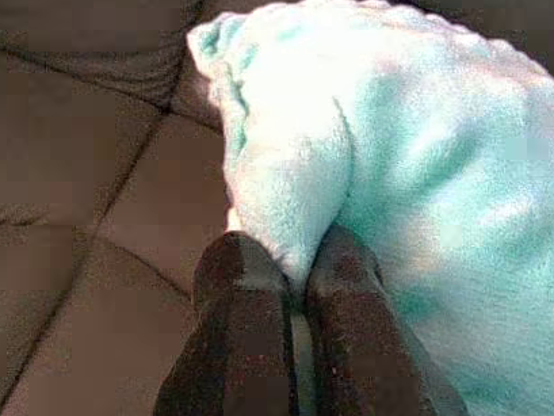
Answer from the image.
point (546, 156) distance from viewpoint ... 113 mm
the pillow at (449, 212) distance from viewpoint ... 107 mm
point (92, 195) distance from viewpoint ... 577 mm
